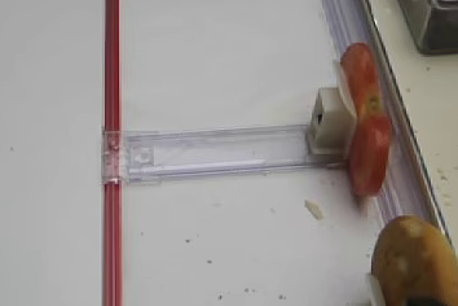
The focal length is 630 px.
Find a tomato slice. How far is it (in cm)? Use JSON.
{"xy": [373, 134], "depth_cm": 34.6}
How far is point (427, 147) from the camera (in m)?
0.404
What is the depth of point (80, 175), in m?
0.403
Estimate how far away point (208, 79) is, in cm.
44.5
